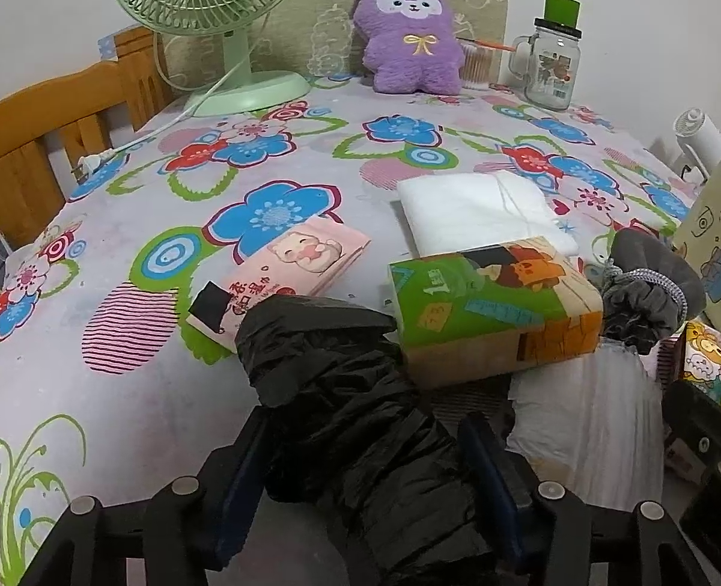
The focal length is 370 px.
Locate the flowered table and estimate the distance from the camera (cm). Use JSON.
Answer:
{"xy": [132, 405], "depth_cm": 12.5}

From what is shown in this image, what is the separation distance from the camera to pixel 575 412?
0.334 feet

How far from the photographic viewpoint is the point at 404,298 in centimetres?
12.3

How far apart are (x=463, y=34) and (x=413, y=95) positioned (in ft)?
0.68

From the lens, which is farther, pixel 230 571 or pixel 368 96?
pixel 368 96

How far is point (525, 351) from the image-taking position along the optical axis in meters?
0.11

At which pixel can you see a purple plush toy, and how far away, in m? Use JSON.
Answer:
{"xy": [413, 35], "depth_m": 0.390}

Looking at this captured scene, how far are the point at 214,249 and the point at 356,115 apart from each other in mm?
242

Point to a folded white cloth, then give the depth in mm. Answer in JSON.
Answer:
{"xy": [476, 207], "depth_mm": 184}

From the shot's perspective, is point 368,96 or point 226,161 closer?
point 226,161

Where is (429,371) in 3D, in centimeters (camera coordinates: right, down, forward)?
(2.2, 2.5, 11.5)

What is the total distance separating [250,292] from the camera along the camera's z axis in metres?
0.16

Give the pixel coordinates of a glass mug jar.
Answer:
(551, 62)

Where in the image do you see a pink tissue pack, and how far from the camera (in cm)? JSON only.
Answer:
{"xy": [294, 273], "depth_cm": 16.6}

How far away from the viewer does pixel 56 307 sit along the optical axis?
0.16 m

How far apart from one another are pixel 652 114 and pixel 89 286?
987 millimetres

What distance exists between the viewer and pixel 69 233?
0.21 m

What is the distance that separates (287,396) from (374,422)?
0.03 m

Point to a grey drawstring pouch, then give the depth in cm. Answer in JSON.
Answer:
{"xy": [644, 291], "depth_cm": 12.6}

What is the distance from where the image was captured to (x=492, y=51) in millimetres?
432

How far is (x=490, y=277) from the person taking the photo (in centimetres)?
12.3

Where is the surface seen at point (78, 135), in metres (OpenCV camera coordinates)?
(-0.499, -0.291, 0.472)

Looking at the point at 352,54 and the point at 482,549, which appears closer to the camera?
the point at 482,549
